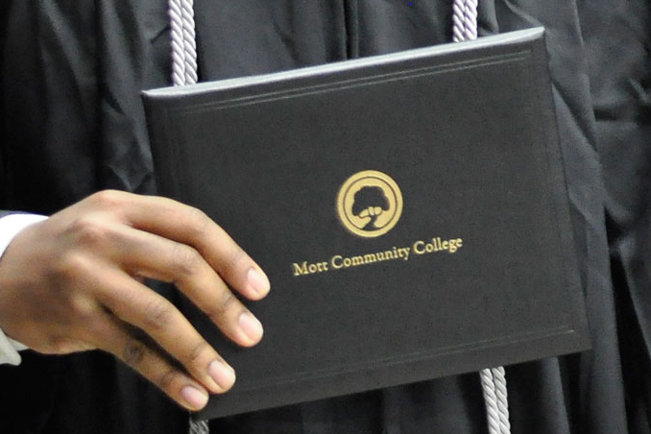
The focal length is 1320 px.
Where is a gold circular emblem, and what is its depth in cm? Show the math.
Position in the image: (369, 204)
Opposite edges: (361, 235), (377, 172)
Apparent size = √((377 − 361)² + (235 − 172)²) = 65 px
Actual size ≈ 3.8 cm
Distance from the camera = focal length × actual size ÷ apparent size = 1320 × 3.8 ÷ 65 = 77.2 cm
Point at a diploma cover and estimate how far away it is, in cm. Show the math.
Position in the image: (381, 213)
Opposite edges: (158, 186), (569, 232)
Apparent size = √((569 − 158)² + (232 − 186)²) = 414 px
Actual size ≈ 24.0 cm
Distance from the camera = focal length × actual size ÷ apparent size = 1320 × 24.0 ÷ 414 = 76.5 cm
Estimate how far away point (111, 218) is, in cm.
72.9
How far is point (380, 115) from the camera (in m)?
0.758
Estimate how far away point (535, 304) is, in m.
0.783
